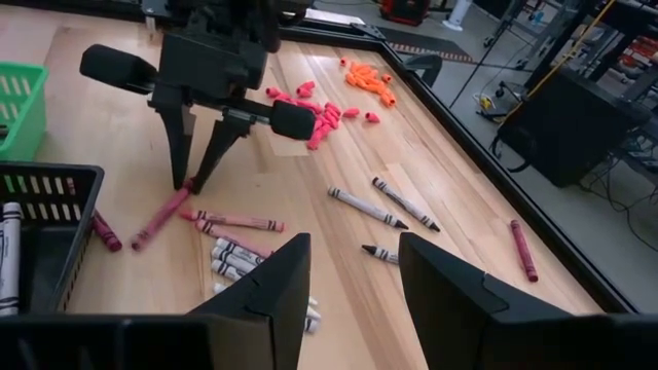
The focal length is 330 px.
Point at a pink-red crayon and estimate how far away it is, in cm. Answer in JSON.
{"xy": [142, 236], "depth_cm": 26.0}
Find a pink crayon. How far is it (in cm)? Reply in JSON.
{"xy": [211, 229], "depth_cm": 27.8}
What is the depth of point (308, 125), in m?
0.28
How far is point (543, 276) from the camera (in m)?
0.36
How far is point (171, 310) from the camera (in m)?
0.23
